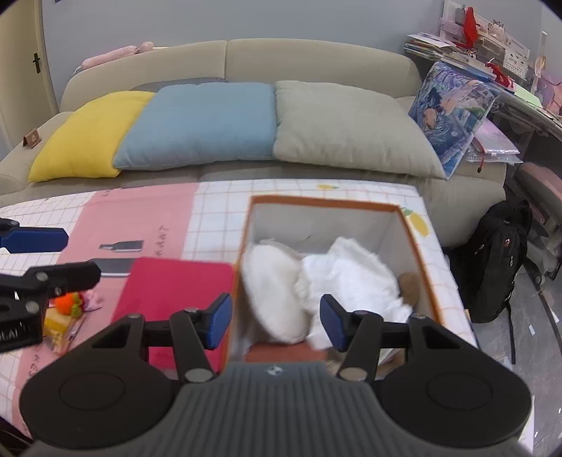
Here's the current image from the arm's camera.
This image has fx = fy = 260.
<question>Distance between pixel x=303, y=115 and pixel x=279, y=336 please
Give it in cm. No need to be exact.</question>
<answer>About 52 centimetres</answer>
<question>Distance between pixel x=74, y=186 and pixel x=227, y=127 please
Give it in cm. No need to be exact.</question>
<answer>About 49 centimetres</answer>
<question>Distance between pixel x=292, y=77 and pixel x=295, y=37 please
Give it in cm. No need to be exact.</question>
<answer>About 30 centimetres</answer>
